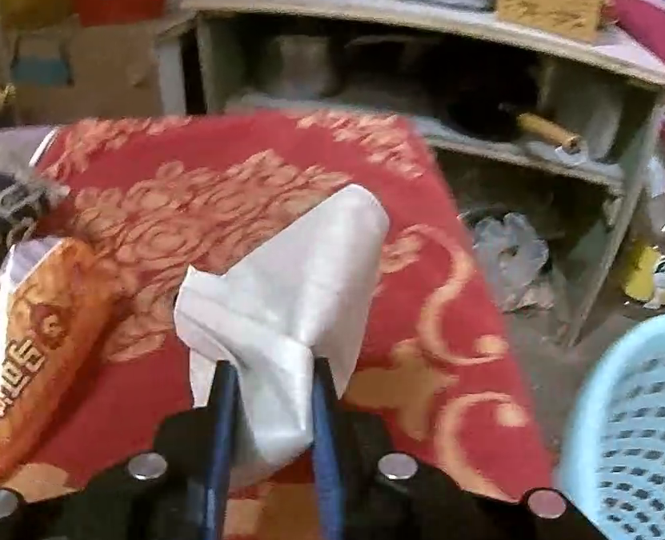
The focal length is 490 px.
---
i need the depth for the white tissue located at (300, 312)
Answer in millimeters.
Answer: 124 millimeters
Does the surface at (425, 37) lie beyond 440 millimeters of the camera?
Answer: yes
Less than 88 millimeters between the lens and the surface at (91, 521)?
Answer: yes
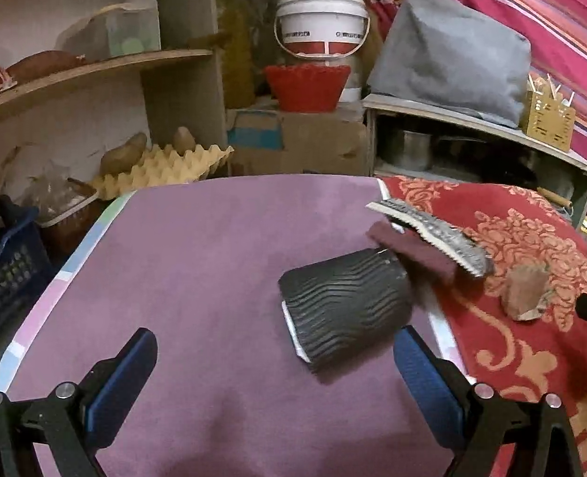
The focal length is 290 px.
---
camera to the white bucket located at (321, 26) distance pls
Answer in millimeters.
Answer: 692 millimeters
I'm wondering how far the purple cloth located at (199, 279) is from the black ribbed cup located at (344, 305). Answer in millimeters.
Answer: 133 millimeters
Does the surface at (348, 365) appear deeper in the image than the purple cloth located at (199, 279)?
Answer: no
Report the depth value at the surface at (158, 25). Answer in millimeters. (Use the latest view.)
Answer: 447 millimeters
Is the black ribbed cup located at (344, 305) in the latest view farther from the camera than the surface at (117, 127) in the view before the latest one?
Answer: no
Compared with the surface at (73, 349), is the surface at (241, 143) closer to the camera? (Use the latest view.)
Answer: no
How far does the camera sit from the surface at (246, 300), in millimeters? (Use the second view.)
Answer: 214 millimeters
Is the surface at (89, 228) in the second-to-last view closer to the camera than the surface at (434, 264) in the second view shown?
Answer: no
